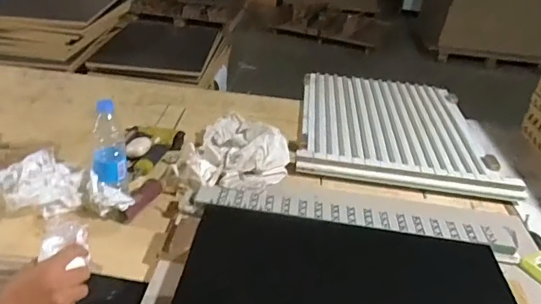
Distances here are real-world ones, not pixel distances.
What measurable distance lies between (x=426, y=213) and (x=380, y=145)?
0.325 m

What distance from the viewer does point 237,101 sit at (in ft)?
4.406

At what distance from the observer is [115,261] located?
0.782 metres

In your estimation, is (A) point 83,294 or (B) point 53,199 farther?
(B) point 53,199

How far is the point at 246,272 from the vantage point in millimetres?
789

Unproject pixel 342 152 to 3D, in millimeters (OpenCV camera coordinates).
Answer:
(174, 1, 1139)

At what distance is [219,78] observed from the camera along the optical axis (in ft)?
7.126

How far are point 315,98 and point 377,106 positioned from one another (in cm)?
18.6

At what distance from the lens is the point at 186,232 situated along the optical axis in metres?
0.767

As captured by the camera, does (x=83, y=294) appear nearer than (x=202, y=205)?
Yes

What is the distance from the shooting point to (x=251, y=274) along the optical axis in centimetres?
78.5

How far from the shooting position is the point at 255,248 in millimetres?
795

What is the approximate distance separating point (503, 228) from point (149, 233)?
664 millimetres

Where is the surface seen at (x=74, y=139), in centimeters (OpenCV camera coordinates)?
(-48.6, -3.0, 110.7)

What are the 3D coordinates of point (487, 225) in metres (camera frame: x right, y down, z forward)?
(0.403, 0.137, 0.886)

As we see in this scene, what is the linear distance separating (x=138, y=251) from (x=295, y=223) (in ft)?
0.946

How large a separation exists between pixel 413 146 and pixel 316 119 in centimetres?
26.2

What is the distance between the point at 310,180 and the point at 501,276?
1.396 feet

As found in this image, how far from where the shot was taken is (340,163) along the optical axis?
105.2cm

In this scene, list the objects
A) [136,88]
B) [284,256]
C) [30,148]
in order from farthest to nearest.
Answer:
1. [136,88]
2. [30,148]
3. [284,256]

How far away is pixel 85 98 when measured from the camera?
1.285m

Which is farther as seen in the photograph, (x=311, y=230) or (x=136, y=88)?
(x=136, y=88)

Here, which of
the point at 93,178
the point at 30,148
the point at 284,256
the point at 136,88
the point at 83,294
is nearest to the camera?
the point at 83,294
